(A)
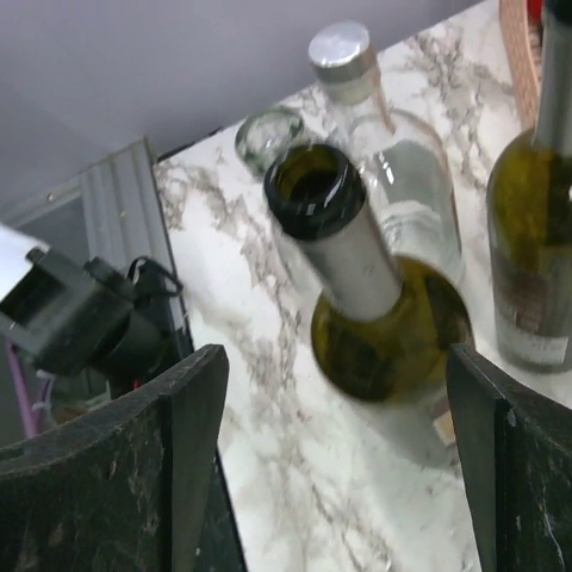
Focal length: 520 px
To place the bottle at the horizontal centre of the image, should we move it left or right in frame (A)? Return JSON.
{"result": "left"}

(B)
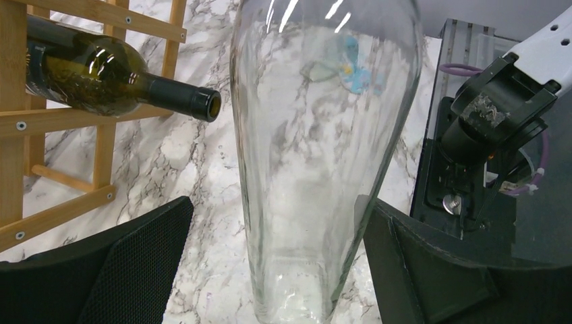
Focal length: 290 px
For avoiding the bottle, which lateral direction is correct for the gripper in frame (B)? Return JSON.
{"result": "right"}

